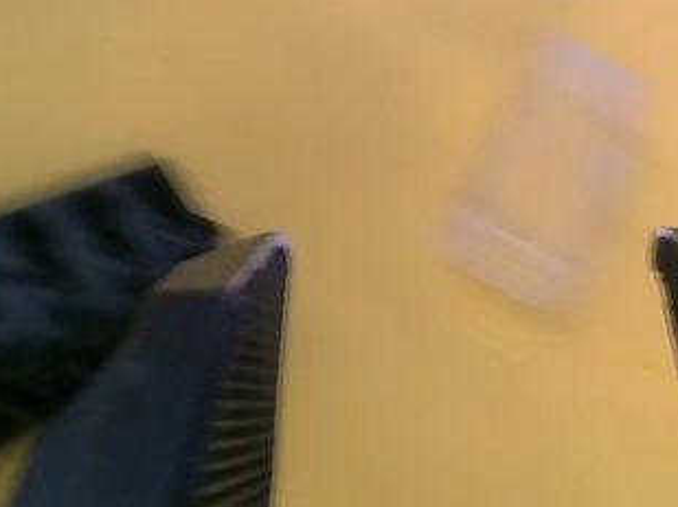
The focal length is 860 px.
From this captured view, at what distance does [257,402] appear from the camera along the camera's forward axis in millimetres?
77

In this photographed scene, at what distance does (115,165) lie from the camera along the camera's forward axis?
0.768 ft

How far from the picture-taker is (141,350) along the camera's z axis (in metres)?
0.071

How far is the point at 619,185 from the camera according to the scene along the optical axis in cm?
27.6

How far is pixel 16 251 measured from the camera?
0.618ft

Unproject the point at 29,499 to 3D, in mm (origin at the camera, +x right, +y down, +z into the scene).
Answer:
(-21, 17, 63)

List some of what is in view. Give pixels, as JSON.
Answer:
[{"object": "clear cover", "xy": [549, 176]}]

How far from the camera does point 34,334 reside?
180 millimetres

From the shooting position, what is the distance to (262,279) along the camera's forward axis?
83 millimetres

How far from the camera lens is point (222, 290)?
7.6 cm
